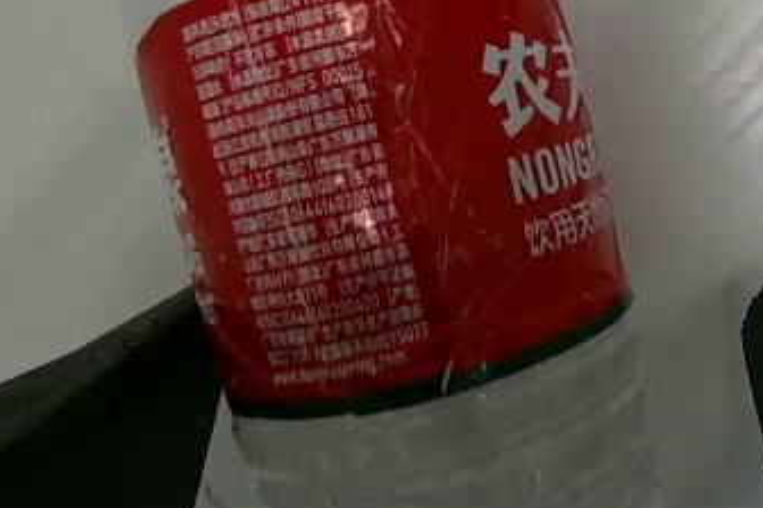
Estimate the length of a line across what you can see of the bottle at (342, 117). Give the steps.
Real size ≈ 5.7 cm
Edge pixels: (163, 162), (575, 59)
Size in the image = sqrt((575 - 163)^2 + (162 - 59)^2) = 425 px
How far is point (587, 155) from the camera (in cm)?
12.3
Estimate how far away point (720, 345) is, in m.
0.161
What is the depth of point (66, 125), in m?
0.177
